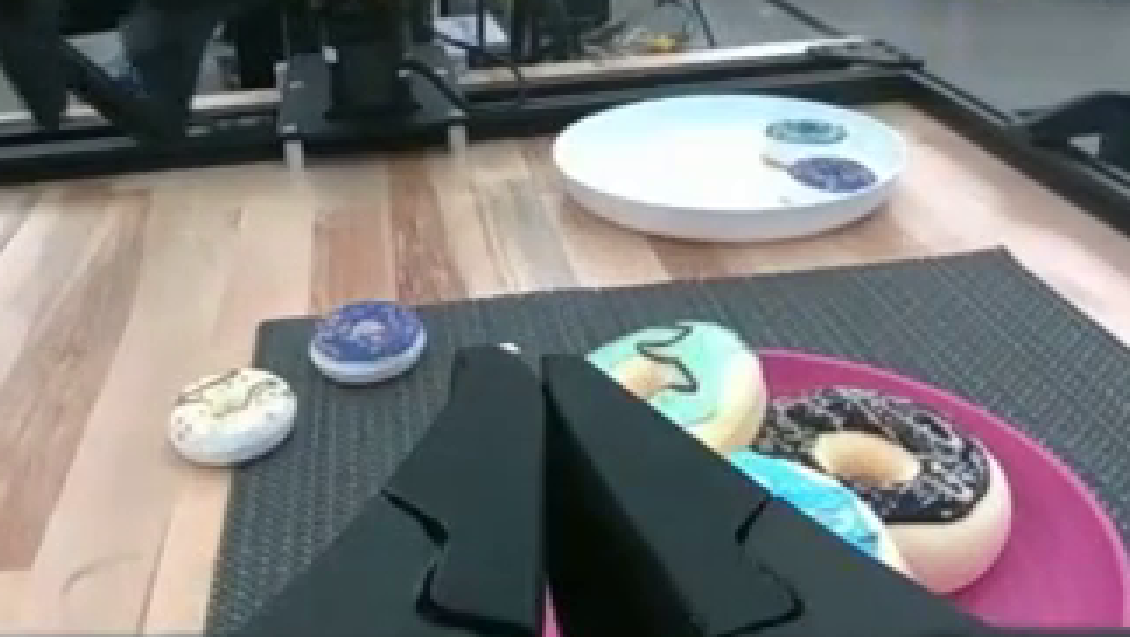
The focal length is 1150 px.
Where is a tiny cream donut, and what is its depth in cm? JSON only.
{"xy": [232, 418], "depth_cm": 42.8}
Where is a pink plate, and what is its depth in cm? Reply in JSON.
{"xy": [1058, 582], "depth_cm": 31.3}
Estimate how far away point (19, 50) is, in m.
0.456
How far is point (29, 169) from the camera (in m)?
0.752
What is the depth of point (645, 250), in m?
0.578
